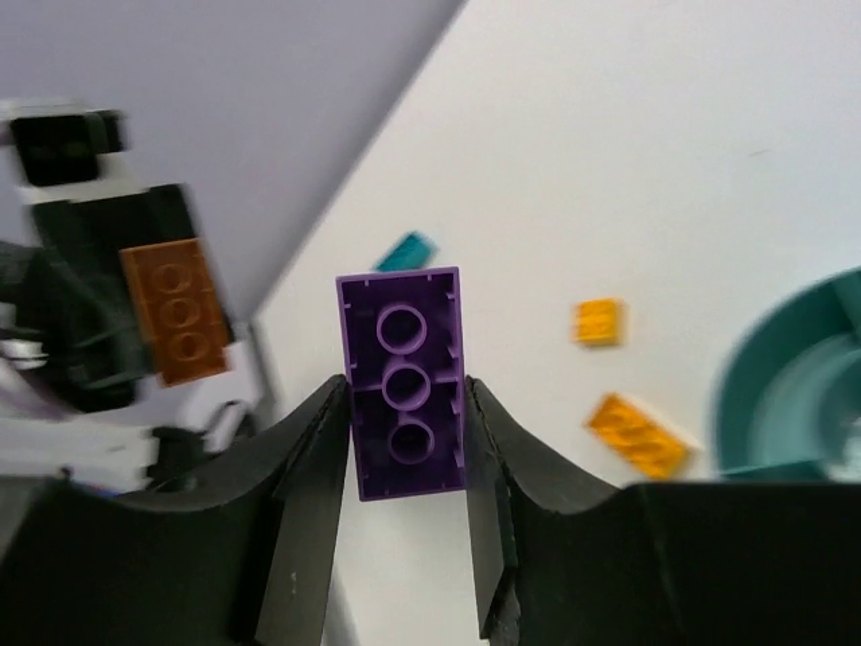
<question>If the purple plastic brick at (398, 315) were moved halfway toward the yellow lego at (643, 443), would it then be left of the yellow lego at (643, 443) in the camera's view?</question>
<answer>yes</answer>
<question>Viewed upside down, would the purple plastic brick at (398, 315) look higher in the photo than the yellow lego at (643, 443)?</question>
<answer>no</answer>
<question>To centre the yellow lego at (643, 443) in the frame, would a left or right pan of the camera help?</question>
<answer>right</answer>
